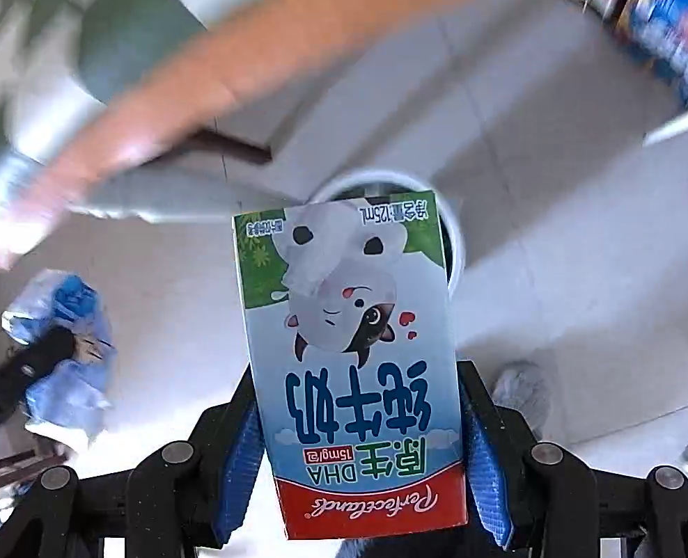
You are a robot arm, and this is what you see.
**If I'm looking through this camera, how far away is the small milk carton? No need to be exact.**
around 10 centimeters

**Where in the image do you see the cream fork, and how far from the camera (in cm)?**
The camera can't see the cream fork from here.

